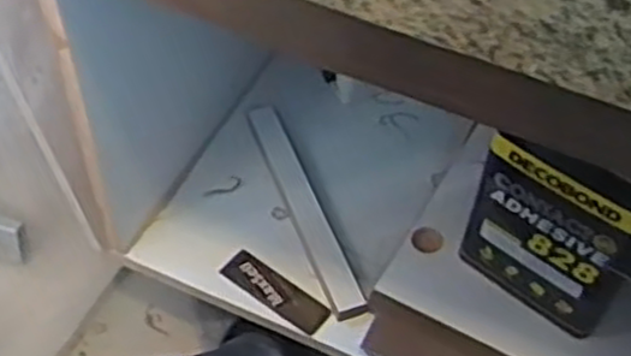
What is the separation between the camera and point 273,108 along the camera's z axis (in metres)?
1.12

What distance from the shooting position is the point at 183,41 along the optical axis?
101.7cm

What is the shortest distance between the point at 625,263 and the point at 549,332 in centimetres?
12.5

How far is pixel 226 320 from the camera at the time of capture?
998mm

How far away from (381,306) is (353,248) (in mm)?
99

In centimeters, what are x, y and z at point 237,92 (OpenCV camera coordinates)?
(-9.9, -10.9, 112.2)

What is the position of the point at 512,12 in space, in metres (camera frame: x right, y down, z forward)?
(0.108, -0.091, 0.489)

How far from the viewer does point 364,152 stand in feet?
3.57

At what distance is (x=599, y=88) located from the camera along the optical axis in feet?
1.64

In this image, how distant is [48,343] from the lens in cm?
108.8

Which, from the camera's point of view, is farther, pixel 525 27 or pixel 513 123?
pixel 513 123

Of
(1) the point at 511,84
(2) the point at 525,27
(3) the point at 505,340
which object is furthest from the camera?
(3) the point at 505,340

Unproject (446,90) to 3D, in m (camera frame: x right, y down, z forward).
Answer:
(0.089, -0.059, 0.600)

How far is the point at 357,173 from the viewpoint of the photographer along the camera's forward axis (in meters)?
1.08

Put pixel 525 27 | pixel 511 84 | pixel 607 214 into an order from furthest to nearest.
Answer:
pixel 607 214 > pixel 511 84 > pixel 525 27

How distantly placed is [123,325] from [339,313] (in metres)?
0.31

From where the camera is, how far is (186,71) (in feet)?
3.39

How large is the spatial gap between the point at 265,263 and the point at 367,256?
11.8 cm

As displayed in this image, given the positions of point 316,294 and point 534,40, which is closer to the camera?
point 534,40

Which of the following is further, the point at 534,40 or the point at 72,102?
the point at 72,102

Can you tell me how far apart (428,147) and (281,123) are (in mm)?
185

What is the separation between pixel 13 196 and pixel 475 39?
78.5 centimetres

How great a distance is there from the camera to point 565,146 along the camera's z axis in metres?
0.59
